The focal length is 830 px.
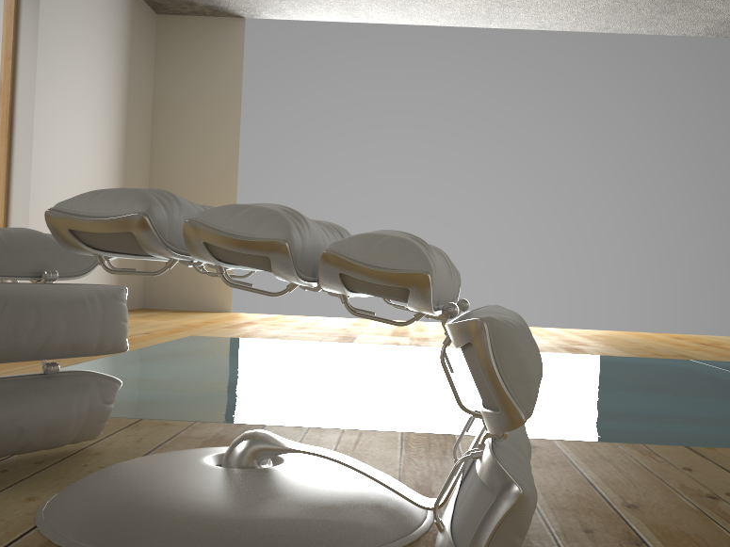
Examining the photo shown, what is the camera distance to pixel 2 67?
15.8 ft

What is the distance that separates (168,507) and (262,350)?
2630 millimetres

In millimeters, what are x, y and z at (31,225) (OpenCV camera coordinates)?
(-1938, -279, 4942)

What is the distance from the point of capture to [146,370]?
2.77 meters

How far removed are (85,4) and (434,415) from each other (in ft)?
14.9

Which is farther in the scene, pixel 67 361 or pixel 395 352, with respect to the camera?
pixel 395 352

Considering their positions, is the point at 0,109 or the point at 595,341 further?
the point at 595,341

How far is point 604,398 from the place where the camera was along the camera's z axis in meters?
2.54

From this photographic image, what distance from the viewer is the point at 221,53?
275 inches

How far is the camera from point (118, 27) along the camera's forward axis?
6159 mm

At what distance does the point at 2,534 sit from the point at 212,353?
2.39 meters

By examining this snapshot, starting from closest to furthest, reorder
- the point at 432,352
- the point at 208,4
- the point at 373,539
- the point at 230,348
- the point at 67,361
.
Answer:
the point at 373,539, the point at 67,361, the point at 230,348, the point at 432,352, the point at 208,4

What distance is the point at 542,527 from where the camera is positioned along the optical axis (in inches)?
45.4

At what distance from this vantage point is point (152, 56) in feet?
22.8

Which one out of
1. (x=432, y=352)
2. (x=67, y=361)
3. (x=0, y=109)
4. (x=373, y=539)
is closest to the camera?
(x=373, y=539)

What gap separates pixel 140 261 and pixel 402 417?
5.26 meters

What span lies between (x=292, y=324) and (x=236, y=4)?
2.69 meters

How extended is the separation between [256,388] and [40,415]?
1083 millimetres

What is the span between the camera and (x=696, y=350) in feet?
16.0

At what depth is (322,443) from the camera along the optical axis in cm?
168

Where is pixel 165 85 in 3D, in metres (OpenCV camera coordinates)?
(-1.66, -1.56, 7.01)

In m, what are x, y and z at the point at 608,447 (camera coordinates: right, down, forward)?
(0.52, 0.37, 1.76)

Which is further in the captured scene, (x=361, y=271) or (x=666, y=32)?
(x=666, y=32)
